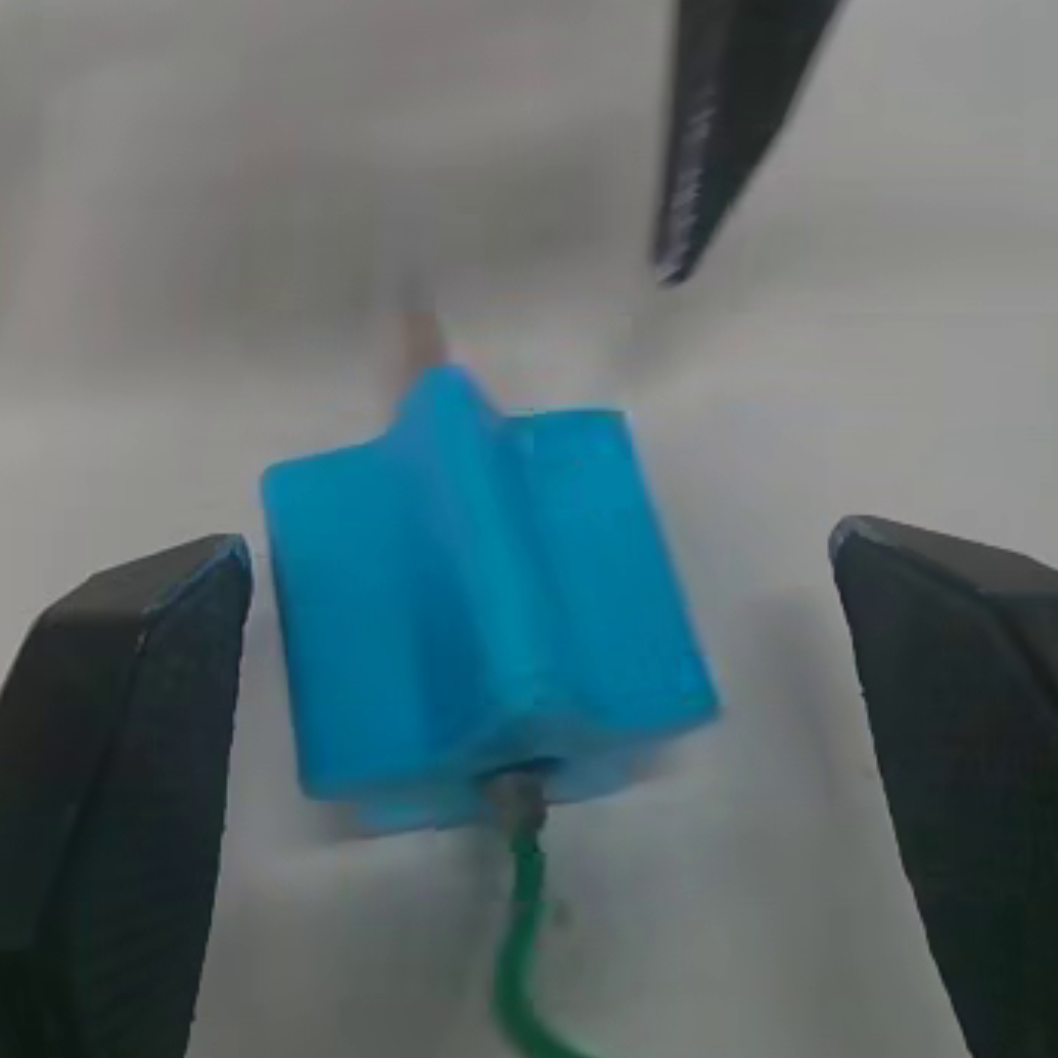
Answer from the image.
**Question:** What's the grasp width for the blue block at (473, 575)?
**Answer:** 3.2 centimetres

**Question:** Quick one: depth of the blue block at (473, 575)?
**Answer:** 9.2 centimetres

